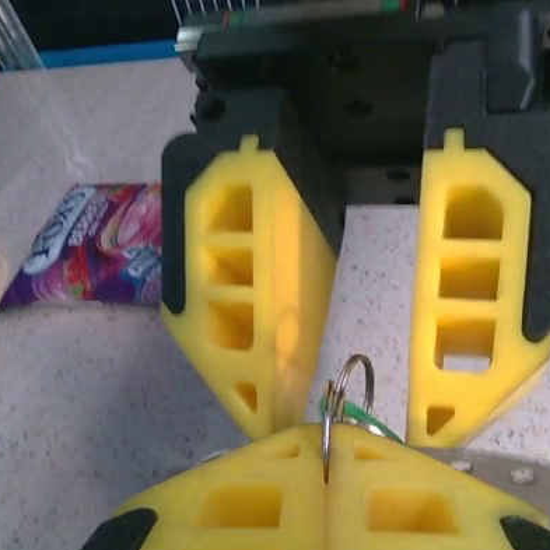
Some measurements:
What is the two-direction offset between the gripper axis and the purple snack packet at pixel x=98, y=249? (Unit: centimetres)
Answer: Go 16.5 centimetres to the left and 9.9 centimetres down.
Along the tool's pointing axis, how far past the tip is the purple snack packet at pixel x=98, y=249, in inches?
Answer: Approx. 10.9 inches.
